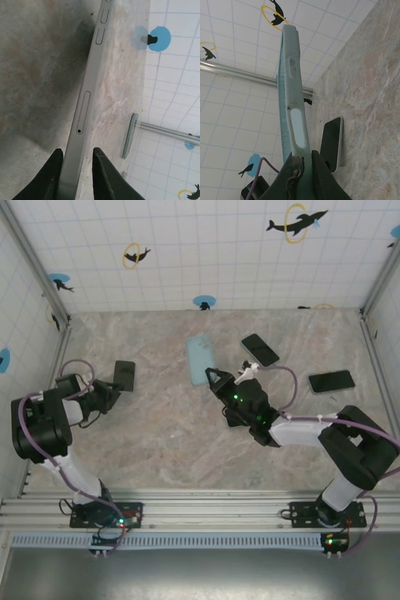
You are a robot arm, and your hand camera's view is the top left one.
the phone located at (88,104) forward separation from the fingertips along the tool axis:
6 millimetres
